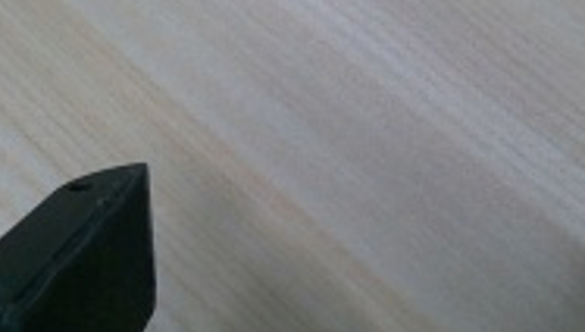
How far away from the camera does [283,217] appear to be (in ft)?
0.405

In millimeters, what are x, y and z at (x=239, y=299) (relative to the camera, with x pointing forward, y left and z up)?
(120, 9, -23)

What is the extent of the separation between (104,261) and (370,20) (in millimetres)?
76

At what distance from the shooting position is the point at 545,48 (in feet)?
0.421

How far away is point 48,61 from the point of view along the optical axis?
5.41 inches

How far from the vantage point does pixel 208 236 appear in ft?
0.406

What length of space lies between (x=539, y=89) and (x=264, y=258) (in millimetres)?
61

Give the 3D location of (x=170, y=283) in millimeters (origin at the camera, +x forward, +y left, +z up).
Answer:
(122, 21, -21)

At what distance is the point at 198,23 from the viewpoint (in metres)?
0.137

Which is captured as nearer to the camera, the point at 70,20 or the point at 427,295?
the point at 427,295

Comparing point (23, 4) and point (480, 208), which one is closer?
point (480, 208)

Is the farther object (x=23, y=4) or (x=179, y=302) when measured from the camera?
(x=23, y=4)

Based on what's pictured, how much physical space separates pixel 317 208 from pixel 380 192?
12mm

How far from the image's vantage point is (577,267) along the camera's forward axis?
0.380 ft

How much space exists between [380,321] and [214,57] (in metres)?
0.059

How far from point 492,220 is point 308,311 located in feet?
0.119

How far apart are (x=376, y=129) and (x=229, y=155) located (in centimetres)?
2.8

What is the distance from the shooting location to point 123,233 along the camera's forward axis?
0.085 m

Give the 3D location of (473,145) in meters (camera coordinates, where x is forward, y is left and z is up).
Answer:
(0.124, -0.034, 0.004)

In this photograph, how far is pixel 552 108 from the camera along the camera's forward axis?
0.409ft

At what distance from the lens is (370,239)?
121 millimetres
